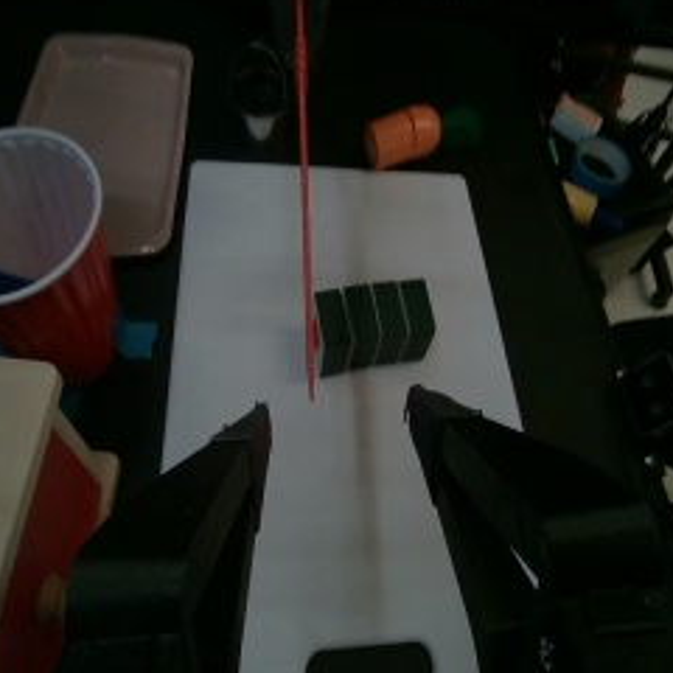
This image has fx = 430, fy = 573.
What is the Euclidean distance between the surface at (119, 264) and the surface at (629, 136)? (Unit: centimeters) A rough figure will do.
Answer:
92 cm
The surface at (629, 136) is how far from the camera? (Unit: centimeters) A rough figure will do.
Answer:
84 cm
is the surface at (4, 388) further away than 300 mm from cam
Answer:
No
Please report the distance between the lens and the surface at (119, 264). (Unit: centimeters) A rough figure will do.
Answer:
38 cm
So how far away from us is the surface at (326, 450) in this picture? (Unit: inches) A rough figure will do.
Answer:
13 in
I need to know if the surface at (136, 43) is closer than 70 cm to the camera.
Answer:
Yes
